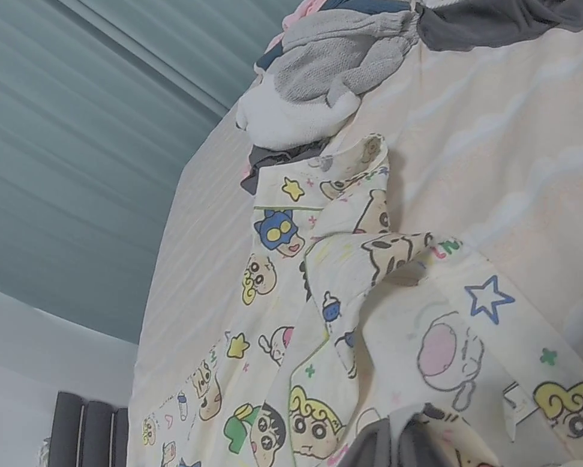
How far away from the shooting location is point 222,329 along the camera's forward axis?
0.367 meters

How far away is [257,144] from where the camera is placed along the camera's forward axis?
41.5 centimetres

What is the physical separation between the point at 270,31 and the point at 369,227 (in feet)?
4.342

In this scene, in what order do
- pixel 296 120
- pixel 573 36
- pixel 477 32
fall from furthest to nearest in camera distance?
pixel 296 120
pixel 477 32
pixel 573 36

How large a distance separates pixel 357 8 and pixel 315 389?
43.9 centimetres

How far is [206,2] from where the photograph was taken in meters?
1.116

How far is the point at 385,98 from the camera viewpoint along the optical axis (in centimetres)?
32.9

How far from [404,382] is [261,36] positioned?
55.94 inches

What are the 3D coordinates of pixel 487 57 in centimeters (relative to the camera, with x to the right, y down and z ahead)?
(17.1, -17.2, 23.1)

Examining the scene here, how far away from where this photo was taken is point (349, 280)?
0.550ft

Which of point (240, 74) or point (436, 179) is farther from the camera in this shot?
point (240, 74)

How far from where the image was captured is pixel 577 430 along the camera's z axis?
0.073m

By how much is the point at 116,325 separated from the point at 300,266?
7.176ft

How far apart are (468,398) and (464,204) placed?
122mm

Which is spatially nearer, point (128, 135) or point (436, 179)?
point (436, 179)

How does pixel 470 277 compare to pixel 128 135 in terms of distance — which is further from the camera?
pixel 128 135

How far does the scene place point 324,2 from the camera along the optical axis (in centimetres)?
41.8

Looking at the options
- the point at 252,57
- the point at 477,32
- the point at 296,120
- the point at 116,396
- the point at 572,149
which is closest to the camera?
the point at 572,149

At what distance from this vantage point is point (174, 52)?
120.5 centimetres

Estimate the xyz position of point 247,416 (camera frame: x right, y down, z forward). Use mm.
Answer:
(-44, 152, 244)

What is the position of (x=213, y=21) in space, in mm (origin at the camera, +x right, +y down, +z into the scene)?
(-357, -842, 1166)

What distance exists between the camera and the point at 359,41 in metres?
0.365

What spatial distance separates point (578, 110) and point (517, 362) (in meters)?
0.167
